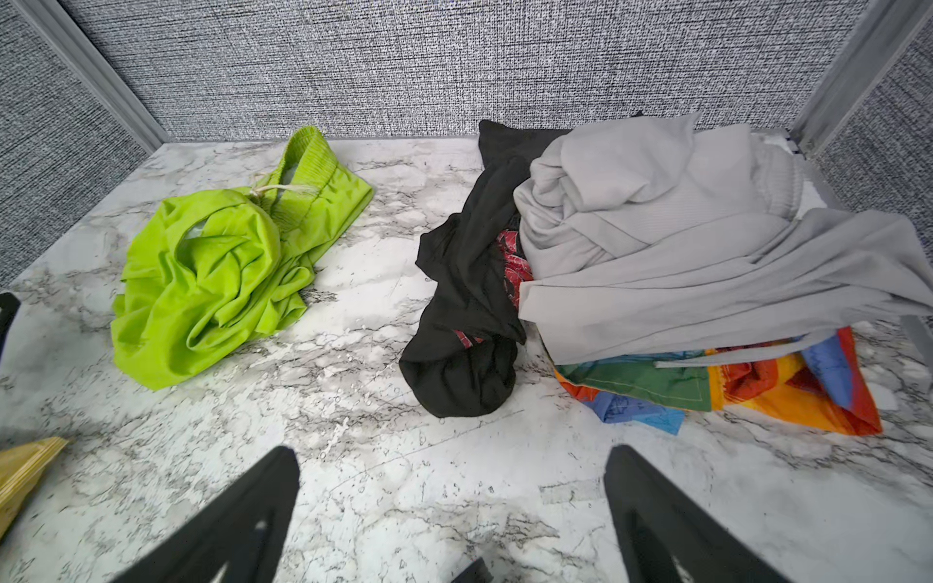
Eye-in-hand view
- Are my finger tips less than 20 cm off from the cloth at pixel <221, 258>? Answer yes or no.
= no
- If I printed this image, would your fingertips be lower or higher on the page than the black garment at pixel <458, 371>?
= lower
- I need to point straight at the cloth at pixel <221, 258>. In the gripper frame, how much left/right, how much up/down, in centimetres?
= left: 25.1, down: 5.3
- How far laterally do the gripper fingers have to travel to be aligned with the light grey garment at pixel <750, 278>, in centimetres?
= right: 20.7
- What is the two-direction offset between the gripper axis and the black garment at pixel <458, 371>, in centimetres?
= right: 0.7, down: 10.7
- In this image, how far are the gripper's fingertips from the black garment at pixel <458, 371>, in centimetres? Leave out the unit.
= 19.1
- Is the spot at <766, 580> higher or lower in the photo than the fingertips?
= lower
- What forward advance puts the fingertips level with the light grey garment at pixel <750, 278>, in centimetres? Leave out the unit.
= 13.8
